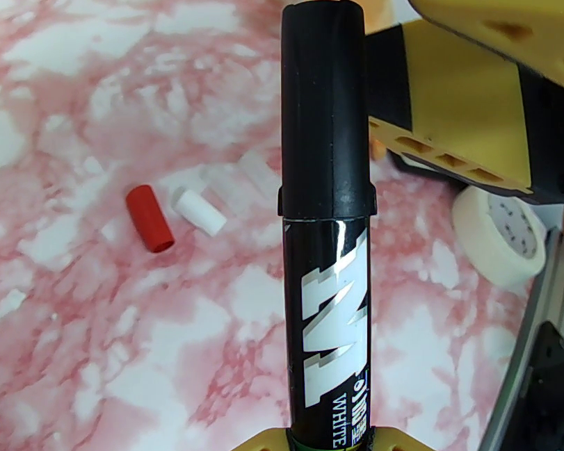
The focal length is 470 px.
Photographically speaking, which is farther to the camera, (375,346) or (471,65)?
(375,346)

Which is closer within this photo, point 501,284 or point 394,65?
point 394,65

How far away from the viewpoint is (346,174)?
73 mm

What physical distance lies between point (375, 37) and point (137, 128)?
0.750ft

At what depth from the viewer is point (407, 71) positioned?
0.11 m

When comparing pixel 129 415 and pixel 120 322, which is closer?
pixel 129 415

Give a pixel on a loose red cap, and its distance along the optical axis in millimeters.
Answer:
(148,218), 260 millimeters

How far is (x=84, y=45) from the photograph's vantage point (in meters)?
0.31

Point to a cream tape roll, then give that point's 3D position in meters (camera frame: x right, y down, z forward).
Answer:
[504,233], at (0.229, 0.009, 0.448)

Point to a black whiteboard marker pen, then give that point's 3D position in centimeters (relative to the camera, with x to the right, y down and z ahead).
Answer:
(329, 307), at (0.7, 1.3, 7.4)

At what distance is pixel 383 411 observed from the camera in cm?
28.6

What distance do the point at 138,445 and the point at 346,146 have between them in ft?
0.64

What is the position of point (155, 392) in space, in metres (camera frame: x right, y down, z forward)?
(-0.066, 0.085, 0.223)

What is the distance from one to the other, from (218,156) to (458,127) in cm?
23.4

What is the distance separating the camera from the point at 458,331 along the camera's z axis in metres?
0.36

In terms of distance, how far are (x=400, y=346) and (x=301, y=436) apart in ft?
0.86

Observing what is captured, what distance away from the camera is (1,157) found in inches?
9.39

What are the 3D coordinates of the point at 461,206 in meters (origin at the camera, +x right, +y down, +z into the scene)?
(0.175, -0.018, 0.439)

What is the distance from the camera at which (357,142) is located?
0.07 metres

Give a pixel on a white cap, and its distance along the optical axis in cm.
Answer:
(199, 209), 28.1 cm

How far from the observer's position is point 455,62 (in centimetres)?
11.3
